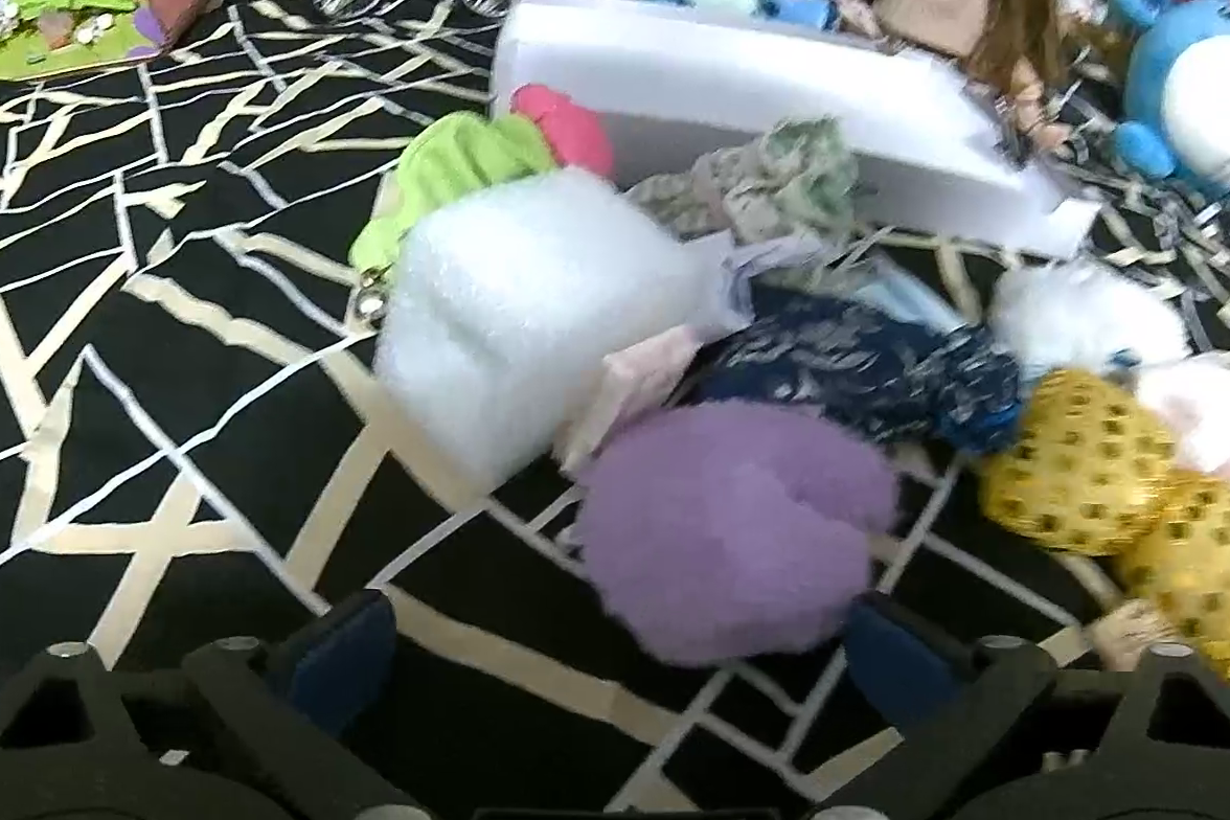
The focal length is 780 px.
> Is a gripper opening of 25mm too small to fit around the white foam block at pixel [534, 277]? True or false?
true
> The purple plush: which way does the white foam block at pixel [534, 277] have to move to get there, right or left?
right
> To land on the white foam block at pixel [534, 277], should the purple plush move up or down on screen?
up
